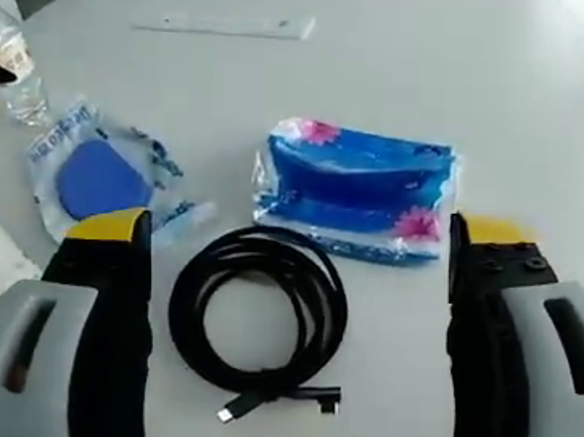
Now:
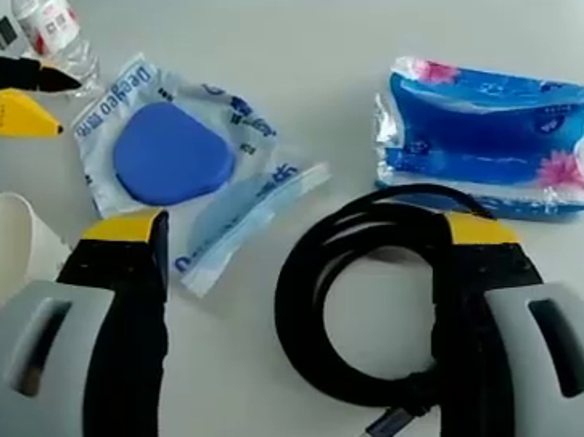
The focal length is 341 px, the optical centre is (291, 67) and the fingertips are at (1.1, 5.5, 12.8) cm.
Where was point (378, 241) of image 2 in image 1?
[249, 266]
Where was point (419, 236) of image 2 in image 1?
[279, 266]
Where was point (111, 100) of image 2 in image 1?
[58, 133]
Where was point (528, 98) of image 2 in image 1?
[389, 162]
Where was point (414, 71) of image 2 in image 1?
[299, 130]
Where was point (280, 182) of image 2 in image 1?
[179, 215]
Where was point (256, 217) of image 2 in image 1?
[158, 242]
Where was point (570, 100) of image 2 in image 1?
[425, 166]
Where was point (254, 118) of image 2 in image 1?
[168, 160]
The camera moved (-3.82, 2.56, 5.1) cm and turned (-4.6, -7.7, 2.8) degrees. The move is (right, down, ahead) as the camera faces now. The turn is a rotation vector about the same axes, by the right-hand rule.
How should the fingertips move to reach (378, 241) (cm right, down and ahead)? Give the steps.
Same point in image 1: (249, 266)
Lens distortion: too large to triangulate
Depth ≈ 14.7 cm
Right of the camera ≈ 4.3 cm
Down from the camera ≈ 8.5 cm
Offset = (right, down, depth) - fingertips = (4.3, 8.5, 14.7) - (1.1, 5.5, 12.8) = (3.2, 3.0, 1.9) cm
Would the fingertips close on that exact spot? no
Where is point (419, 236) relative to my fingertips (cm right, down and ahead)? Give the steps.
Same point in image 1: (279, 266)
Lens distortion: too large to triangulate
Depth ≈ 14.3 cm
Right of the camera ≈ 6.2 cm
Down from the camera ≈ 8.3 cm
Offset = (right, down, depth) - fingertips = (6.2, 8.3, 14.3) - (1.1, 5.5, 12.8) = (5.1, 2.8, 1.5) cm
Would the fingertips close on that exact spot? no
